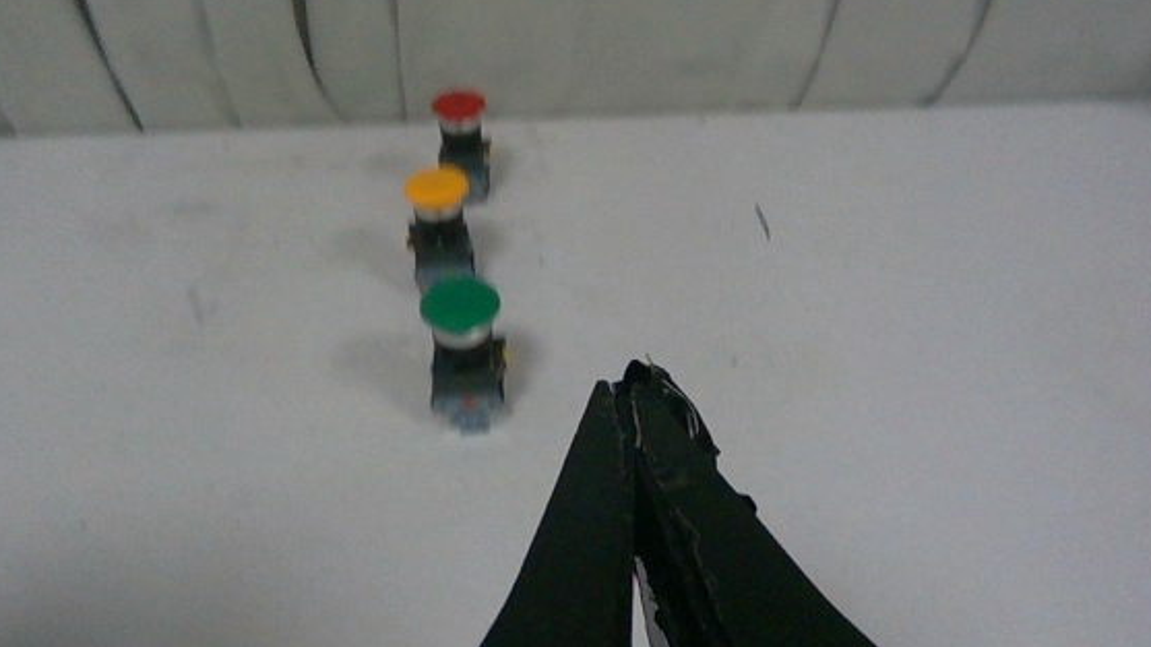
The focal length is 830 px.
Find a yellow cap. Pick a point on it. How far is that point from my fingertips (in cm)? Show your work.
Where the fingertips would meet: at (587, 397), depth ≈ 10.0 cm
Yellow cap: at (441, 187), depth ≈ 47.6 cm
Ahead = object depth - fingertip depth = 47.6 - 10.0 = 37.6 cm
Right of the fingertips ≈ -5.5 cm
Down from the fingertips ≈ -3.7 cm
Straight-line distance = √(ahead² + right² + down²) = √(37.6² + (-5.5)² + (-3.7)²) = 38.2 cm
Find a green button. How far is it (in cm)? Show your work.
Location: (459, 304)
Edges: (420, 305), (499, 305)
Apparent size = 499 - 420 = 79 px
Actual size ≈ 3.8 cm
Distance = focal length · actual size / apparent size = 830 · 3.8 / 79 = 39.9 cm
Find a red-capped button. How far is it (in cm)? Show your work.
Location: (463, 104)
Edges: (432, 105), (484, 105)
Apparent size = 484 - 432 = 52 px
Actual size ≈ 3.6 cm
Distance = focal length · actual size / apparent size = 830 · 3.6 / 52 = 57.5 cm
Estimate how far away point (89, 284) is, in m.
0.531
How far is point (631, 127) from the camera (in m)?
0.690
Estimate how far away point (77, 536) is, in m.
0.376
